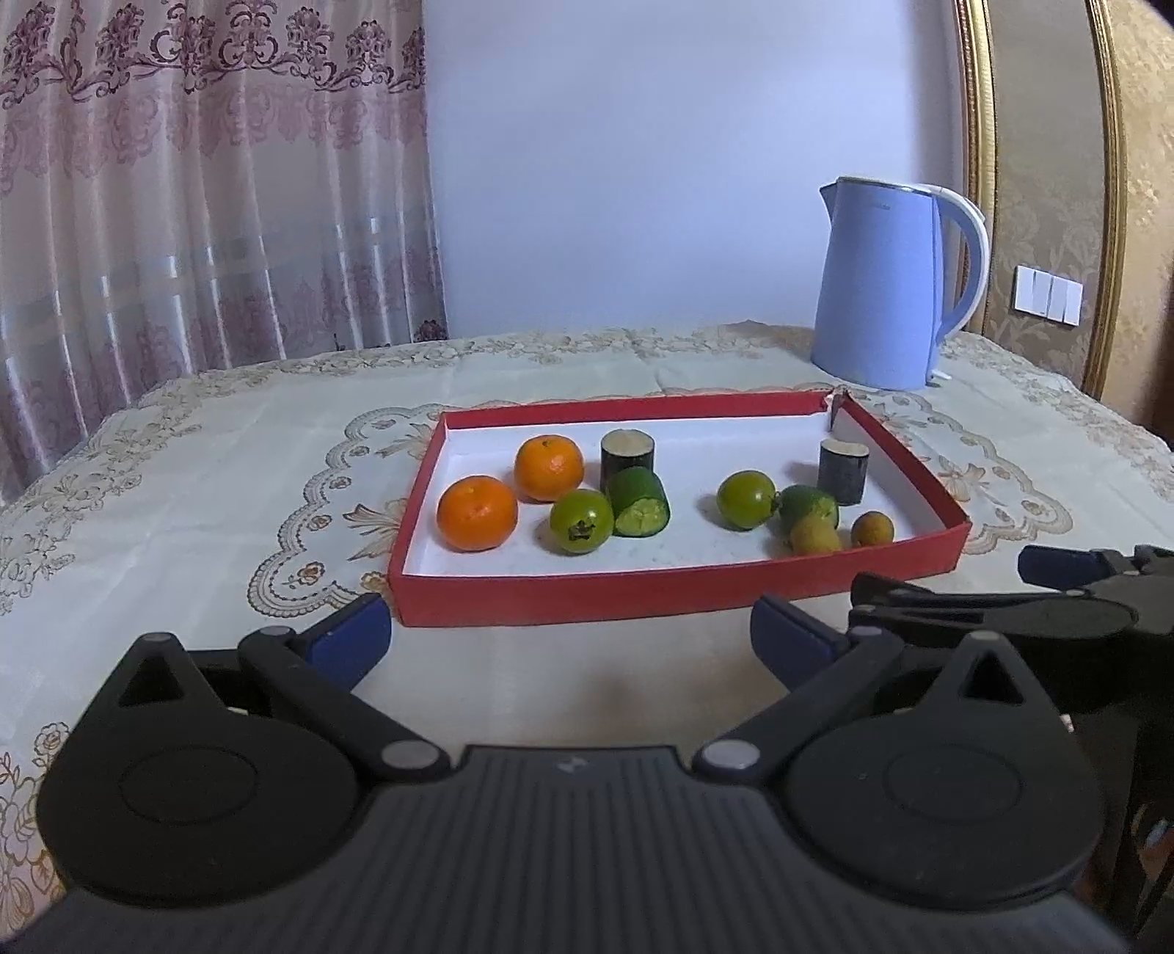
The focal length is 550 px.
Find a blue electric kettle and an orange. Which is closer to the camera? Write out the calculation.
Blue electric kettle: at (882, 319), depth: about 50.6 cm
Orange: at (478, 508), depth: about 29.2 cm
Comparison: 29.2 < 50.6
Closer to the camera: orange
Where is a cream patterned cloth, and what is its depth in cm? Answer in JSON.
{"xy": [242, 498], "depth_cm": 36.0}
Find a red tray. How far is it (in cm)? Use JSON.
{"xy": [690, 442], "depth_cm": 41.0}
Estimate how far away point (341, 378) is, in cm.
58.3
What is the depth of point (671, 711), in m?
0.206
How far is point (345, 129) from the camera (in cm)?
99.5
